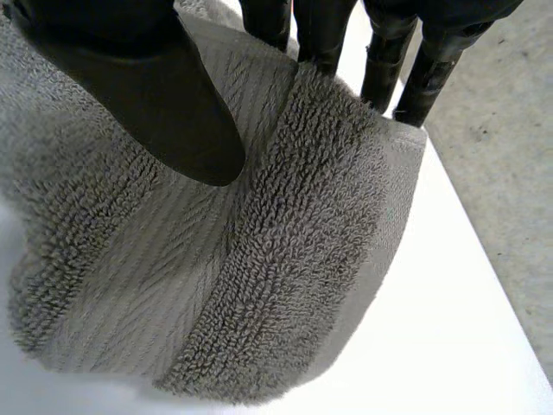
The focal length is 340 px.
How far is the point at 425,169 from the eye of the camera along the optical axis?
0.523 metres

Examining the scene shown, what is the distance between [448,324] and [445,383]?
0.067 m

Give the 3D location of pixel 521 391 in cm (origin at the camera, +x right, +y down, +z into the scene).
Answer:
(33.9, 25.5, 46.1)

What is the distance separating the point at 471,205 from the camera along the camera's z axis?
22.02 inches

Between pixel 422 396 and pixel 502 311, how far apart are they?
0.243 meters

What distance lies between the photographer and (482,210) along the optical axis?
1.800 feet

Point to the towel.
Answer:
(260, 286)

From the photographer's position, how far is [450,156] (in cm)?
57.3

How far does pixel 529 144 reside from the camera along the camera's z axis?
1.639 feet

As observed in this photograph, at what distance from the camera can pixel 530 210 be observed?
506 millimetres

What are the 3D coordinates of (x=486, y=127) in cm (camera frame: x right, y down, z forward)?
(33.6, -12.2, 53.4)

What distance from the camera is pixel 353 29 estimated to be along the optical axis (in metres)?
0.541

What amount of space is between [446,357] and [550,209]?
0.280 m

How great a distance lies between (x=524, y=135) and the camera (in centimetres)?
50.2

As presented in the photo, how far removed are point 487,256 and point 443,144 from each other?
197mm

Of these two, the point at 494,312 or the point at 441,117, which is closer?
the point at 494,312

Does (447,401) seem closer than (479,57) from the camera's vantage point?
Yes
